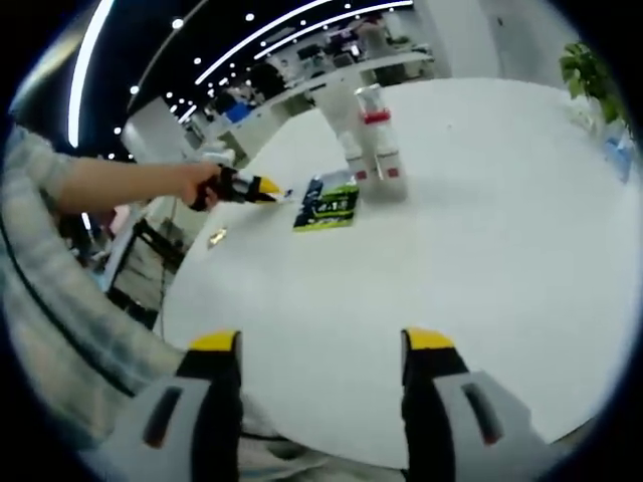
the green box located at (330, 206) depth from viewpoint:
37.4 centimetres.
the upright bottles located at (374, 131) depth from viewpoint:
25.1 centimetres.
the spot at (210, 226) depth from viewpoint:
56.2 centimetres.
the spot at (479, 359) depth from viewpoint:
13.8 centimetres.
